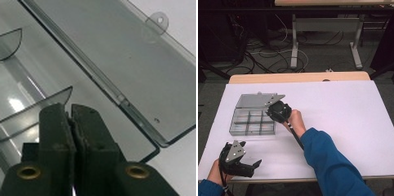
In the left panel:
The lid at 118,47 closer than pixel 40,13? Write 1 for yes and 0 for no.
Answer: 0
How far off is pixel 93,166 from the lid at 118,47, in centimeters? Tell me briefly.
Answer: The real-world distance between the lid at 118,47 and pixel 93,166 is approximately 17.7 cm.
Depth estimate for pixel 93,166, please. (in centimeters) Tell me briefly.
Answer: From the lens, pixel 93,166 is about 7.7 cm away.
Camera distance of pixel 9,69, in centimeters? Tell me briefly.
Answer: Pixel 9,69 appears at a camera distance of 19.8 cm.
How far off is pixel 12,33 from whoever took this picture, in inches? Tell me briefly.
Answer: The depth of pixel 12,33 is 7.4 in.
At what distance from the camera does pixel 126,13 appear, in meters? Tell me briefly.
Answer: The distance between the lens and pixel 126,13 is 0.273 m.
